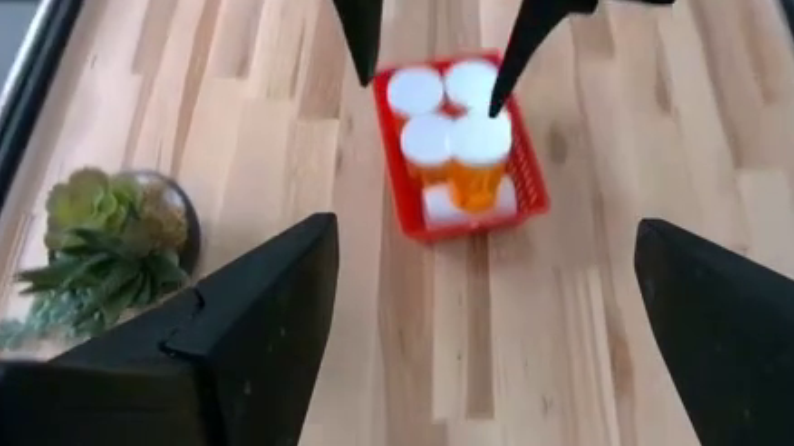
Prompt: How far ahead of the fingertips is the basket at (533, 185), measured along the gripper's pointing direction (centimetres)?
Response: The axial distance from the jaws to the basket at (533, 185) is 31.8 cm.

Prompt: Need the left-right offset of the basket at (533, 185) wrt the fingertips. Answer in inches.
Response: The lateral move that lines the hand up with the basket at (533, 185) is 2.3 in right.

